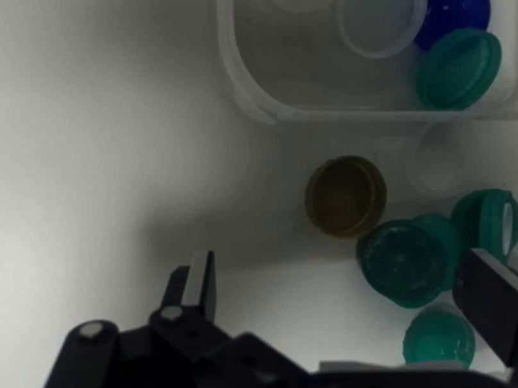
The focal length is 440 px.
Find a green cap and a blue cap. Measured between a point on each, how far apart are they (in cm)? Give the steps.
Green cap: at (463, 59), depth ≈ 21.2 cm
Blue cap: at (446, 15), depth ≈ 21.5 cm
Difference in the image plane ≈ 2.3 cm
Depth difference = 21.5 - 21.2 = 0.3 cm
Total distance = √(difference in the image plane² + depth difference²) = √(2.3² + 0.3²) = 2.3 cm
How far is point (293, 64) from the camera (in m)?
0.20
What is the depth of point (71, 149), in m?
0.18
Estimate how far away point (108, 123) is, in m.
0.18
